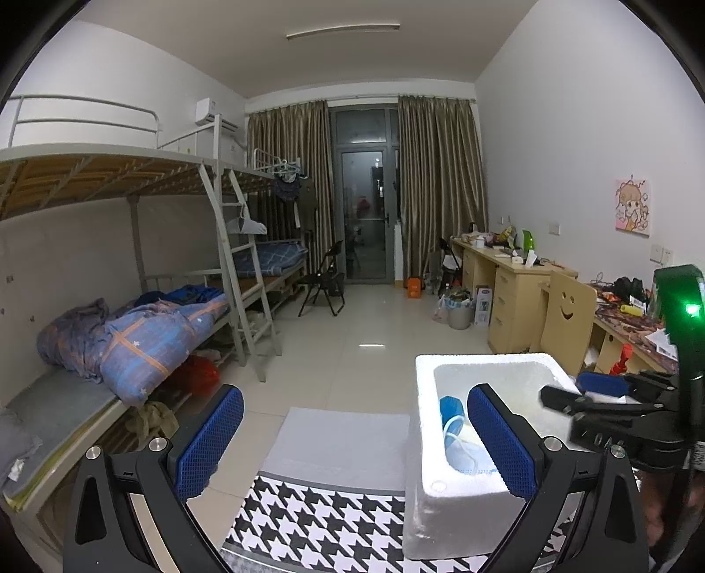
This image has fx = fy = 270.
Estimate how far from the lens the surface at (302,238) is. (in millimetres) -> About 3524 millimetres.
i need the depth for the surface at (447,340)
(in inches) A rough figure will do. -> Close to 89 inches.
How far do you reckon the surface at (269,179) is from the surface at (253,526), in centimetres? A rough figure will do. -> About 277 centimetres, straight-line.
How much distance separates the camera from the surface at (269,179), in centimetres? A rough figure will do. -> The depth is 241 centimetres.
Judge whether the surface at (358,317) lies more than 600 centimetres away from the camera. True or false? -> False
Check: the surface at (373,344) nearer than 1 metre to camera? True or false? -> False
